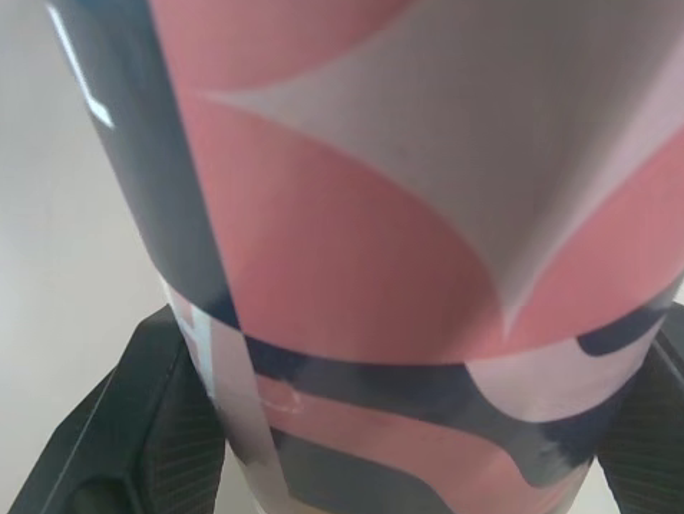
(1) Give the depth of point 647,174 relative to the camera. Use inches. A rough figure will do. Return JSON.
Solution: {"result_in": 2}
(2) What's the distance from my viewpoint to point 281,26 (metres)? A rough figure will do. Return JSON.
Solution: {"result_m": 0.04}
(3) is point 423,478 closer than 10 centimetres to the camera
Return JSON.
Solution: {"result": true}
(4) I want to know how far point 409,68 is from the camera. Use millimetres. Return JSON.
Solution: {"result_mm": 40}
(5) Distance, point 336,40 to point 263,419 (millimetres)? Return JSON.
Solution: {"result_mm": 39}
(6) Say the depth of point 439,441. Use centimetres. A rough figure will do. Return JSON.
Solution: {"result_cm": 6}
